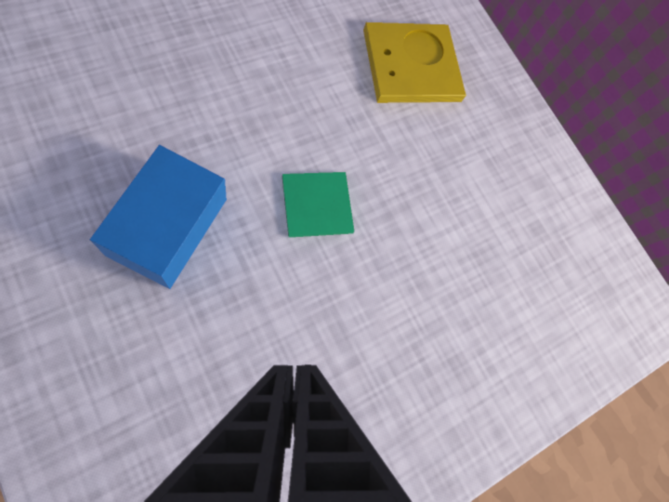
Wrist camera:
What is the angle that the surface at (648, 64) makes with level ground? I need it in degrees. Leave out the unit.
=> 90
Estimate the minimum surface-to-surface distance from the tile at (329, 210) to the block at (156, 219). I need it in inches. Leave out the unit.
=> 1.8
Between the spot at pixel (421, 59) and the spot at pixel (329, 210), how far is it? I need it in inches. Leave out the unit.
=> 7.1
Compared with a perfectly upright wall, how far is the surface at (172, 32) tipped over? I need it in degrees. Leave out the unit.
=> 90
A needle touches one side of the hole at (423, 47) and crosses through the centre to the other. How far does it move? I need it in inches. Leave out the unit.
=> 1.6
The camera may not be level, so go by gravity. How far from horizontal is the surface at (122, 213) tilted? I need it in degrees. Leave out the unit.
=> 0
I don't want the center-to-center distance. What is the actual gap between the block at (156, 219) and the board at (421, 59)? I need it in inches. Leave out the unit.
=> 6.5
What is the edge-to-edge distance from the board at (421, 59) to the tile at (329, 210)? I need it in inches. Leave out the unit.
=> 3.2
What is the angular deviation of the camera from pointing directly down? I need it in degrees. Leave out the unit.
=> 20
